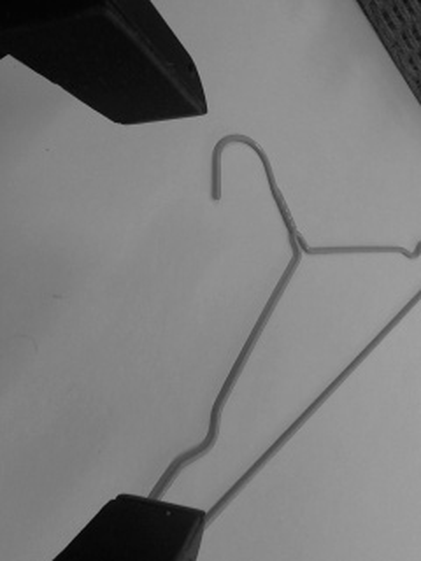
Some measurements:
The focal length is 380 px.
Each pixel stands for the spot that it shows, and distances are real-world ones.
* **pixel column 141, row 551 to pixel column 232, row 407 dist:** 0.168 m
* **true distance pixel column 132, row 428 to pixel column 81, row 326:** 0.062 m
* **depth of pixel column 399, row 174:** 0.372 m
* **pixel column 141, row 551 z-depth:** 0.078 m
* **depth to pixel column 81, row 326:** 0.200 m
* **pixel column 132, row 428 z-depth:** 0.208 m
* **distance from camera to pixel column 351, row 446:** 0.293 m
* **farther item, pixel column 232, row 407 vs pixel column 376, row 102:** pixel column 376, row 102
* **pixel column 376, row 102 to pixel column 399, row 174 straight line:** 0.074 m
